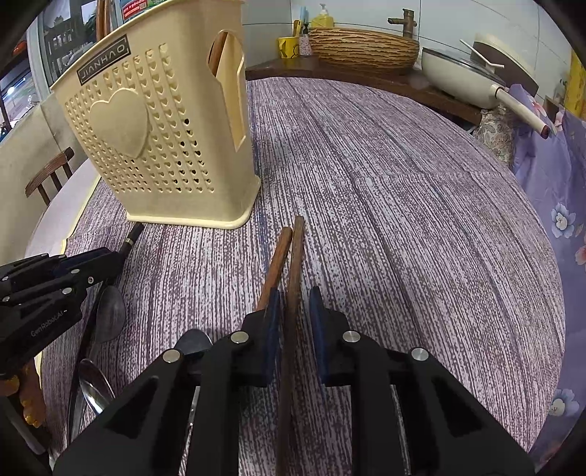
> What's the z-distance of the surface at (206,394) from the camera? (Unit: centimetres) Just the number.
4.9
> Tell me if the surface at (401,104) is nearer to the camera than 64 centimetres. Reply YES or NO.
YES.
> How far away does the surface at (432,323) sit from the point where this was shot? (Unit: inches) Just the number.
4.4
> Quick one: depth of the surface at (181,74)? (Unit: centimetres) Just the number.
7.3
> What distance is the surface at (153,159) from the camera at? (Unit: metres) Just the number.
0.117
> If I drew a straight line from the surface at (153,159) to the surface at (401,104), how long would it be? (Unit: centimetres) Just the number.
41.0
